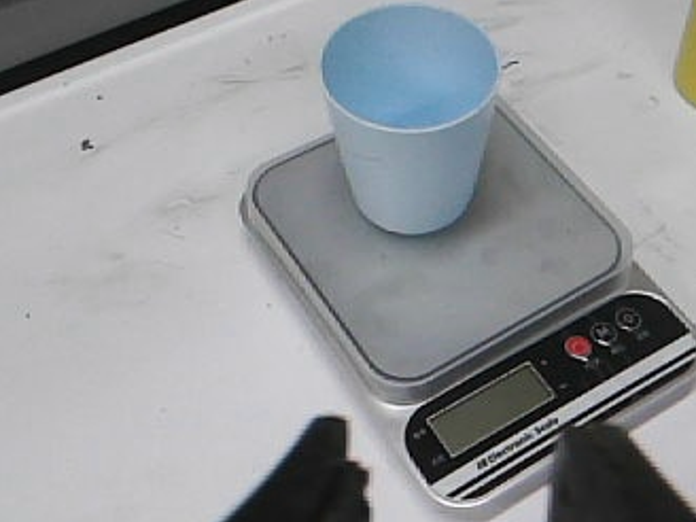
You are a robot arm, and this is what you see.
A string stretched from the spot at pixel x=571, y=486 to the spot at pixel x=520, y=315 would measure 34.0 cm.
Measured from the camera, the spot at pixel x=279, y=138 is 57.1 cm away.
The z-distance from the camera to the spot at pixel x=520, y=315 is 45.0 cm.
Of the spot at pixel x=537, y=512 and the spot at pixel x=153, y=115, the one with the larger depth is the spot at pixel x=153, y=115.
